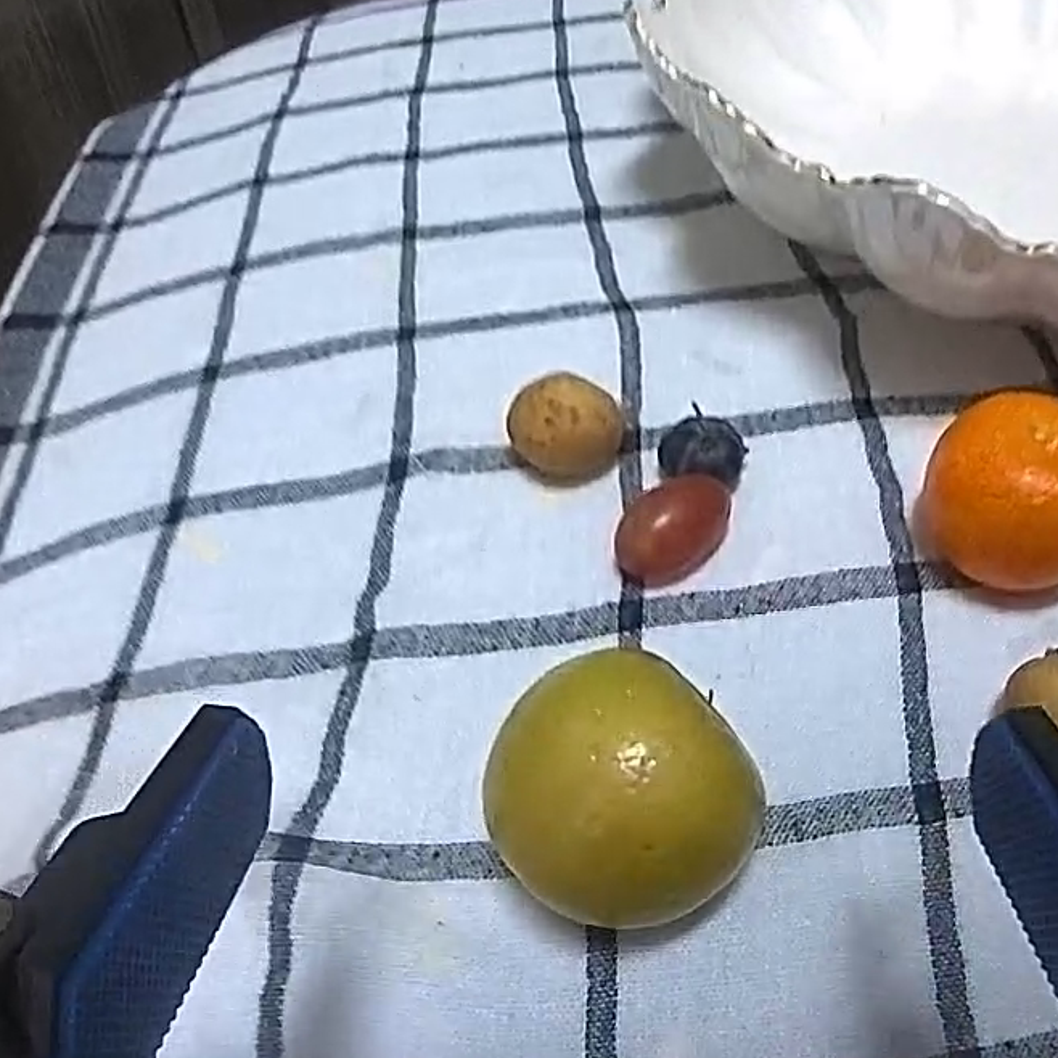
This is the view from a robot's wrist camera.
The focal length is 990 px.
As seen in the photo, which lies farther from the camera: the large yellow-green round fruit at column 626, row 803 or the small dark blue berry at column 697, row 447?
the small dark blue berry
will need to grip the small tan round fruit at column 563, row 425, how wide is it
Around 1.1 inches across.
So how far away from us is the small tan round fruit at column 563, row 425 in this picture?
Roughly 9.1 inches from the viewpoint.
